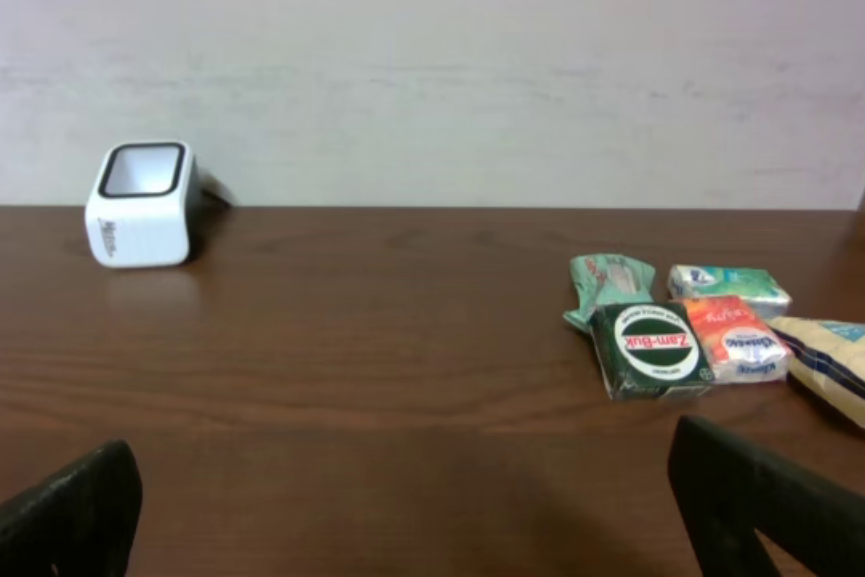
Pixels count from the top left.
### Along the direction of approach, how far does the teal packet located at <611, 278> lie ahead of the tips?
31.2 cm.

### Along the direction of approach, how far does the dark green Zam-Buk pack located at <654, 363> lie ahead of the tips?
21.4 cm.

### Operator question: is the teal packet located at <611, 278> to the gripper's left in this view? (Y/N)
N.

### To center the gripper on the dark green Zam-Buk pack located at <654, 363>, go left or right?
Right.

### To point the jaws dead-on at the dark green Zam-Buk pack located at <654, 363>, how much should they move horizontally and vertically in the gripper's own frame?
16.9 cm right and 11.3 cm down.

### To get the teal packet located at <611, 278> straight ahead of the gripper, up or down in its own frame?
Down.

